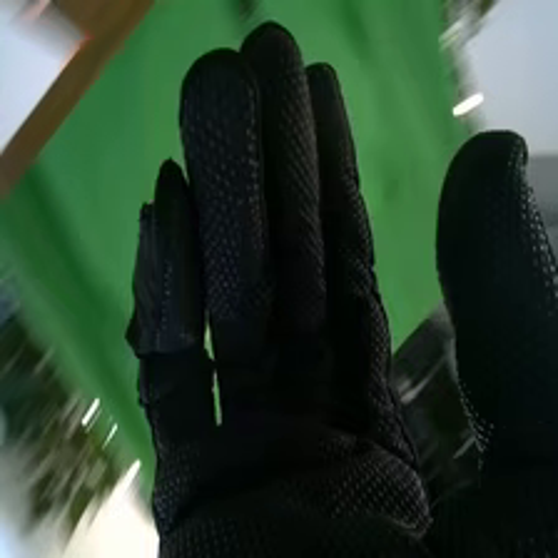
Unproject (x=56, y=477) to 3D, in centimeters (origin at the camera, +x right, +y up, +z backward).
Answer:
(-184.4, -92.1, -227.9)

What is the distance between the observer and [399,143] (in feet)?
4.03

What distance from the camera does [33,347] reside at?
2.22 metres

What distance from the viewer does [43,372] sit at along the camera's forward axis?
225.2cm

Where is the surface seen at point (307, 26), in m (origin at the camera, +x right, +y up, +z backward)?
(0.106, 0.575, -1.141)

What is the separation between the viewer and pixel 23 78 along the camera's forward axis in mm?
294

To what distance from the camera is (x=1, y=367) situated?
6.908 feet

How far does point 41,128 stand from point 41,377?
2.55 metres

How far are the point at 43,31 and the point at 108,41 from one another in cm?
8.4

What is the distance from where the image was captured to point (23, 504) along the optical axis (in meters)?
2.13

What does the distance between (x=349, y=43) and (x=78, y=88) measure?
3.460 ft

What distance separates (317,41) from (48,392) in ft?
8.42

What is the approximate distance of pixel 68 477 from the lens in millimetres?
2328

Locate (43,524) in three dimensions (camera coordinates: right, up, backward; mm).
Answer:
(-1860, -1089, -2183)

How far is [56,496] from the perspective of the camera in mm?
2262

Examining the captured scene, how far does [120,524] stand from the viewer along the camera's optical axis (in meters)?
2.59
